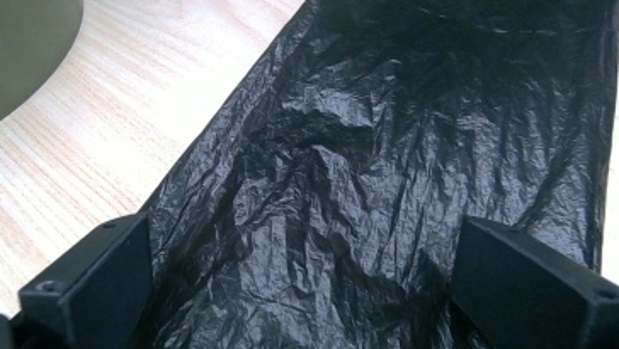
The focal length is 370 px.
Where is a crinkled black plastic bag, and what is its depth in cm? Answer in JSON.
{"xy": [417, 114], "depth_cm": 13.0}
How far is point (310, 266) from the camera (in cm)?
10.4
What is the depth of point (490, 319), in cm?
7.6
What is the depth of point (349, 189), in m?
0.116
